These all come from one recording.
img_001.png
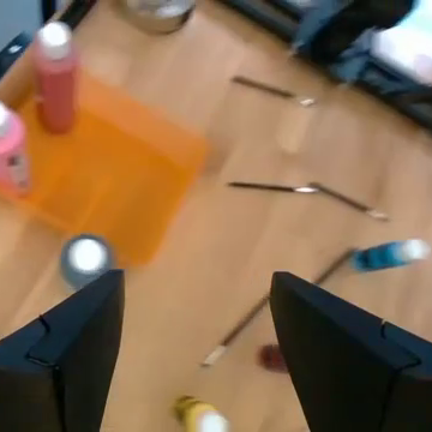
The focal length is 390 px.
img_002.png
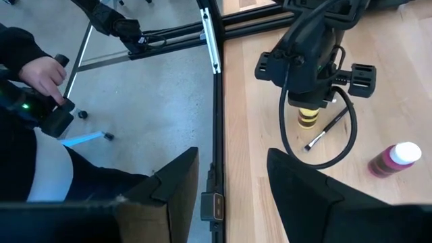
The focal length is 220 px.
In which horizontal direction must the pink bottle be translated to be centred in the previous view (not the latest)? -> Right
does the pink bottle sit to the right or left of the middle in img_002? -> Right
